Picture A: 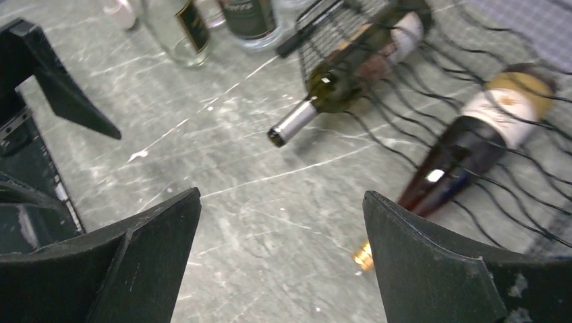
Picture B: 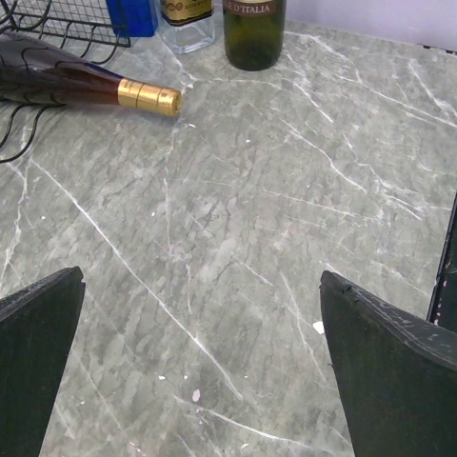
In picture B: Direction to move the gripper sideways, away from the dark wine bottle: right.
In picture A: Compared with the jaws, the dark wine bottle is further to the right in the image.
